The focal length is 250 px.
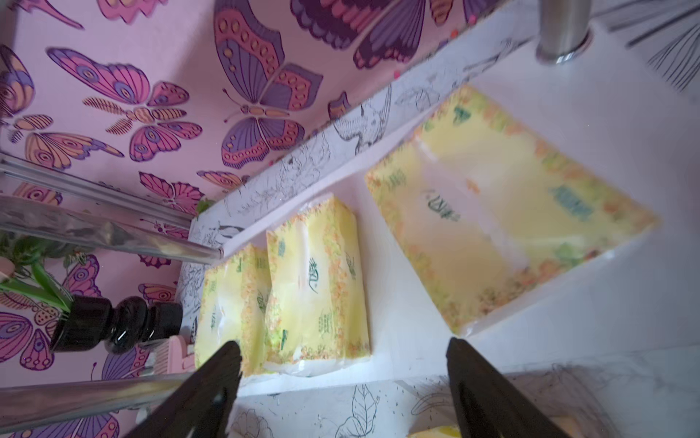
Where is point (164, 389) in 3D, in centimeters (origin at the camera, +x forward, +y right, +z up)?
(27.8, -20.3, -18.4)

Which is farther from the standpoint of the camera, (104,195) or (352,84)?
(104,195)

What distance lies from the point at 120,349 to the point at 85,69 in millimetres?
472

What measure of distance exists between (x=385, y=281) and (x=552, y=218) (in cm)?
12.0

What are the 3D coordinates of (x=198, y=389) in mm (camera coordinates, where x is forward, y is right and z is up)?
(71, -42, -47)

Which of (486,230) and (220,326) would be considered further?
(220,326)

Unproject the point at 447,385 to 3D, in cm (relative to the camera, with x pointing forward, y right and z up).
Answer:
(21.3, 9.0, -13.8)

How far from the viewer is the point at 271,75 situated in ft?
1.297

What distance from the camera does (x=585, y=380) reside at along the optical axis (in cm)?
16.6

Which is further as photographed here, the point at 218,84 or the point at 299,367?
the point at 218,84

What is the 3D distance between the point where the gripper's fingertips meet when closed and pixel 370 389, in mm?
198

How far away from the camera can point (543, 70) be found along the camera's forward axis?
0.179 m

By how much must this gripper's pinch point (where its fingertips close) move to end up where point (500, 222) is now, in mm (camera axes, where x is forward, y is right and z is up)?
(31, 80, 47)

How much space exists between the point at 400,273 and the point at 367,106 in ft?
0.916

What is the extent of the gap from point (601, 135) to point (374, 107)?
278mm

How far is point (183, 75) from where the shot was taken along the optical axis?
1.279 feet

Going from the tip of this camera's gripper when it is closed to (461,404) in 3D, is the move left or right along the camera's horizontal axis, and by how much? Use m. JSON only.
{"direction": "right", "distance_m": 0.041}

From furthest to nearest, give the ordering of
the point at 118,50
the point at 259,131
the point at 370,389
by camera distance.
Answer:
the point at 259,131
the point at 118,50
the point at 370,389

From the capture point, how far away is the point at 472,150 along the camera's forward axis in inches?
5.82

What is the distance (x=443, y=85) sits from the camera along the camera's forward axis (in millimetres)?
311

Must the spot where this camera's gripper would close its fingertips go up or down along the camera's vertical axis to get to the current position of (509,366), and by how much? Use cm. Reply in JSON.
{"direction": "down", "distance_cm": 5.9}

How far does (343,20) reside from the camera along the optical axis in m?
0.334

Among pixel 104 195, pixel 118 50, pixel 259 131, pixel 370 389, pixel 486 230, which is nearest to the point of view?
pixel 486 230

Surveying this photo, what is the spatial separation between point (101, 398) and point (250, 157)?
1.394 feet

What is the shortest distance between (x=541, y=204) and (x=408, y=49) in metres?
0.336

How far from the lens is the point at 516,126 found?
0.453ft

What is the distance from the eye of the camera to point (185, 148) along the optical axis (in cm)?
52.3
